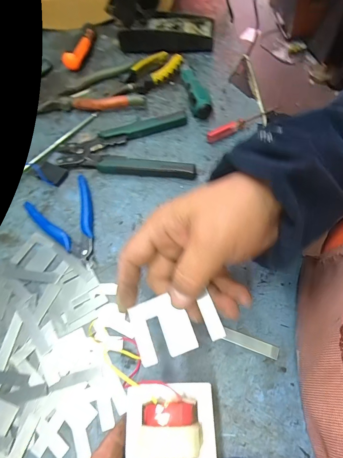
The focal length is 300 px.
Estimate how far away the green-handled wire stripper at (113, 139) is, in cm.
41.5
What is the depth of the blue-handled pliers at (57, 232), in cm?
36.1
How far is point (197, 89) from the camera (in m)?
0.439
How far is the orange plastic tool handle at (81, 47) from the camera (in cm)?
52.0
